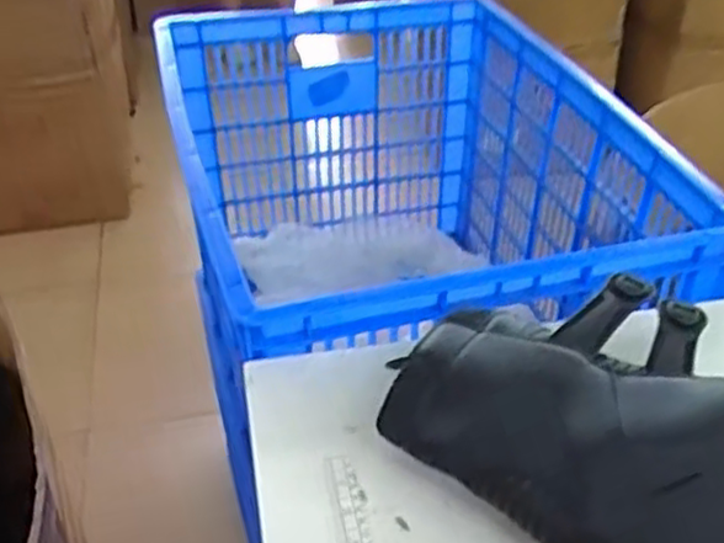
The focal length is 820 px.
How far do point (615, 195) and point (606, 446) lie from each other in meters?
0.532

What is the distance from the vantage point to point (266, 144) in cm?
132.4

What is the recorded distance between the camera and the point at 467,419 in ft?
1.788

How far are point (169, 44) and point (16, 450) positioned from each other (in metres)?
0.588

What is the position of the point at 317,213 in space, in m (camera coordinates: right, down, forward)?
(-0.075, -0.097, 1.429)

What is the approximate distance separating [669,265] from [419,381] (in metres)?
0.325

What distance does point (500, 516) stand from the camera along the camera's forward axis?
0.537 metres

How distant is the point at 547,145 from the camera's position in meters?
1.179

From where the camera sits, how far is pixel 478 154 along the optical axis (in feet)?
4.657

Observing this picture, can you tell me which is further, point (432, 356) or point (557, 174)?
point (557, 174)

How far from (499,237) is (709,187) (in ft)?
1.939

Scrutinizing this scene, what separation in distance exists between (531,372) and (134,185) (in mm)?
2063

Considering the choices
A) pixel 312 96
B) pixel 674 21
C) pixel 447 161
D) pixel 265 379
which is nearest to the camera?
pixel 265 379

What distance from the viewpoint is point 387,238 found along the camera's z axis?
147.4cm

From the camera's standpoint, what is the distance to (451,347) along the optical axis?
0.584m

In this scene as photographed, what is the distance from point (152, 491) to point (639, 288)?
1.421m

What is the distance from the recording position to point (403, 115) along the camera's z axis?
1367 mm

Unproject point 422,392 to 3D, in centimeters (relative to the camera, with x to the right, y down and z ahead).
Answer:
(4.1, 8.1, 54.9)

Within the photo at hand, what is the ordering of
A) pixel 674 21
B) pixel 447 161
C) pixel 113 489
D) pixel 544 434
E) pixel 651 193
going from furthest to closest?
pixel 674 21 > pixel 113 489 > pixel 447 161 > pixel 651 193 > pixel 544 434

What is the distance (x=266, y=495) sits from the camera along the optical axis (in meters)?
0.590

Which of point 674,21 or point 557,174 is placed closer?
point 557,174

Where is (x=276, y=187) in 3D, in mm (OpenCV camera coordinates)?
(-139, -136, 1384)
